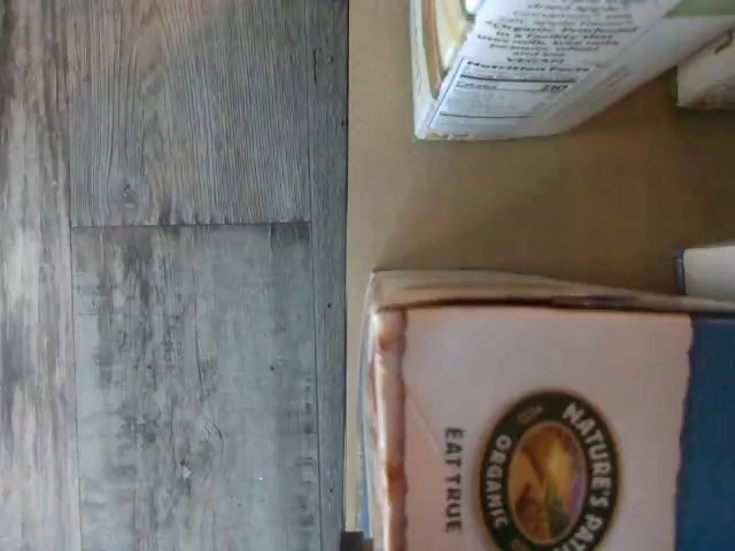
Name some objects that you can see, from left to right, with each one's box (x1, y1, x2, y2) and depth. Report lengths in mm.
- white box: [411, 0, 735, 140], 180 mm
- white box: [676, 31, 735, 109], 266 mm
- white box: [676, 243, 735, 302], 270 mm

